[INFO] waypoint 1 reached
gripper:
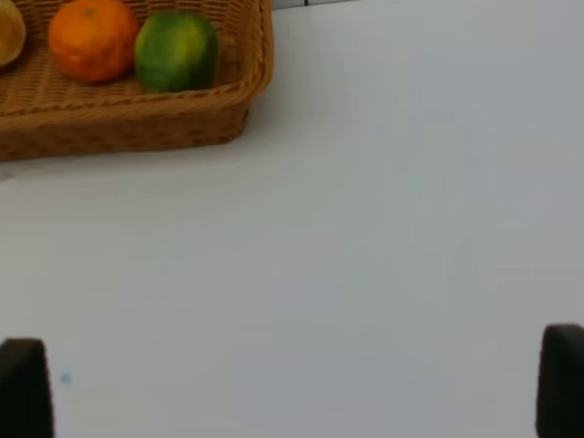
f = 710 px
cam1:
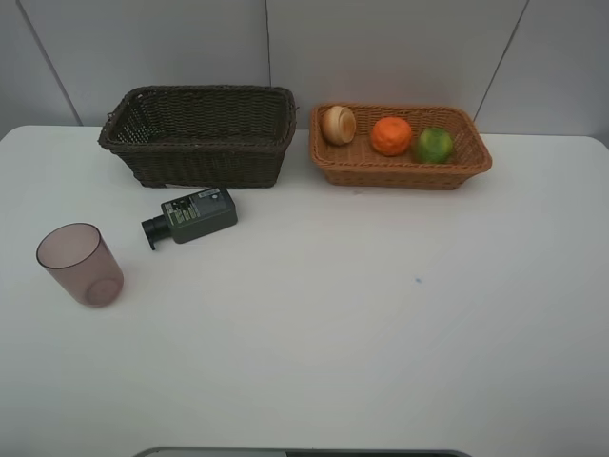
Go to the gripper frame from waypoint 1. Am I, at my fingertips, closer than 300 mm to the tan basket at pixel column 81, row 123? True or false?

false

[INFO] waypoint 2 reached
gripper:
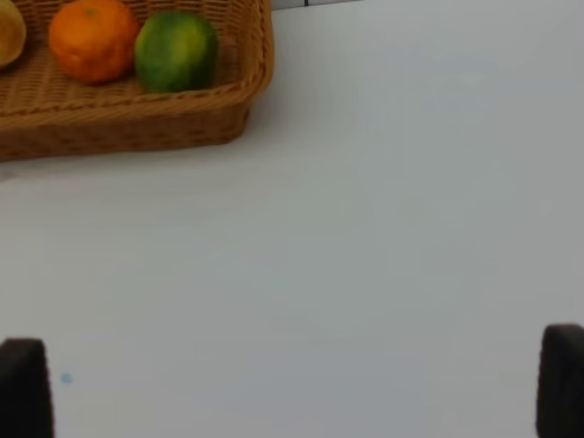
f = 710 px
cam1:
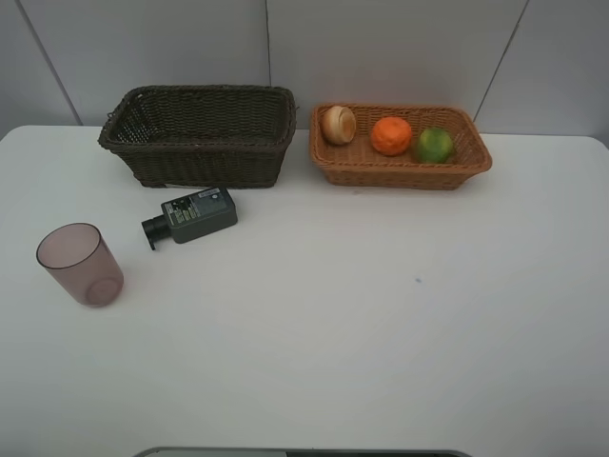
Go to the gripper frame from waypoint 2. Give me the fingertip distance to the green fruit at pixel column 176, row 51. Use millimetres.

444 mm

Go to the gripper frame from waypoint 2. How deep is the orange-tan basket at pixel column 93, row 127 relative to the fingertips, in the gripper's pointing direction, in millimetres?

401 mm

